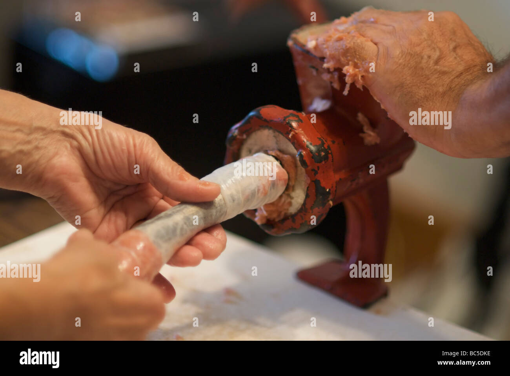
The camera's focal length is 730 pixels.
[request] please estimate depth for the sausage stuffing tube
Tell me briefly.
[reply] I'd say 20.6 inches.
